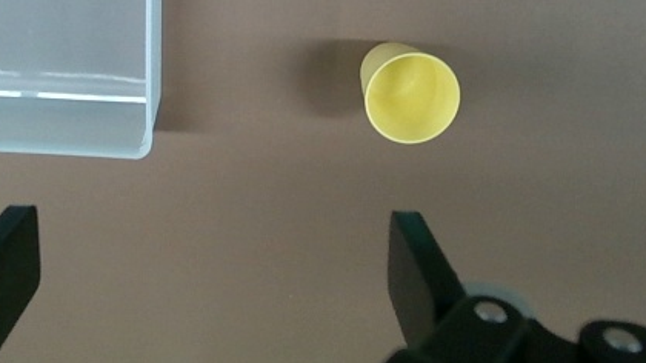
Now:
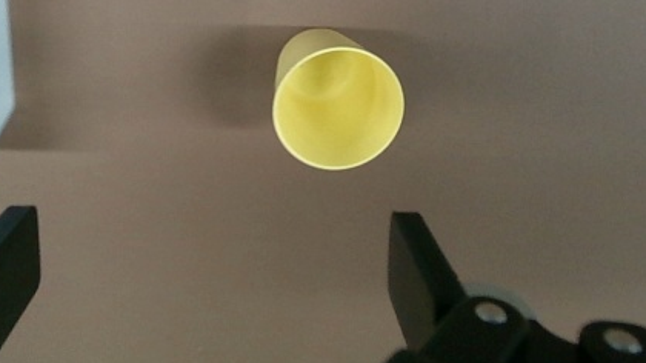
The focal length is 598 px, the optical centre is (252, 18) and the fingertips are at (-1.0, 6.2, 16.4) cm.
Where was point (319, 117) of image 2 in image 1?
[393, 110]
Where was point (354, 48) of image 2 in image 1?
[421, 54]
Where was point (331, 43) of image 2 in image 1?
[403, 52]
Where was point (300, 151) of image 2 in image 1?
[383, 130]
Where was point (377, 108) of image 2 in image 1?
[437, 100]
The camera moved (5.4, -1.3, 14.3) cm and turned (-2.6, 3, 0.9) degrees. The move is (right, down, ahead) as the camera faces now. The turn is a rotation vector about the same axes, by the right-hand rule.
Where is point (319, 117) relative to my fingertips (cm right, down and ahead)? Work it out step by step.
In image 1: (393, 110)
Lens distortion: small
Without the rotation = (393, 110) rotated by (2.6, -3, -0.9) degrees = (361, 80)
Parallax in x = 361 − 319 = 42 px
Pixels from centre = 361 − 252 = 109 px
Depth = (focal length × move right − pixels from centre × move ahead) ÷ parallax = (598 × 5.4 − 109 × 14.3) ÷ 42 = (3229.2 − 1558.7) ÷ 42 = 1670.5 ÷ 42 = 39.8 cm
Right of the camera = (x − centre x) × depth ÷ focal length = (319 − 252) × 39.8 ÷ 598 = 4.5 cm
Down from the camera = (y − centre y) × depth ÷ focal length = (117 − 18) × 39.8 ÷ 598 = 6.6 cm
Offset = (right, down, depth) − fingertips = (4.5, 6.6, 39.8) − (-1.0, 6.2, 16.4) = (5.5, 0.4, 23.4) cm
Between the fingers? no
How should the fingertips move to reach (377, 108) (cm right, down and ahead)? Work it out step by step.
In image 1: (437, 100)
Lens distortion: small
Without the rotation = (437, 100) rotated by (2.6, -3, -0.9) degrees = (403, 69)
Parallax in y = 69 − 108 = -39 px
Pixels from centre = 69 − 18 = 51 px
Depth = (focal length × move down − pixels from centre × move ahead) ÷ parallax = (598 × (-1.3) − 51 × 14.3) ÷ (-39) = (-777.4 − 729.3) ÷ (-39) = -1506.7 ÷ (-39) = 38.6 cm
Right of the camera = (x − centre x) × depth ÷ focal length = (377 − 252) × 38.6 ÷ 598 = 8.1 cm
Down from the camera = (y − centre y) × depth ÷ focal length = (108 − 18) × 38.6 ÷ 598 = 5.8 cm
Offset = (right, down, depth) − fingertips = (8.1, 5.8, 38.6) − (-1.0, 6.2, 16.4) = (9.1, -0.4, 22.2) cm
Between the fingers? no
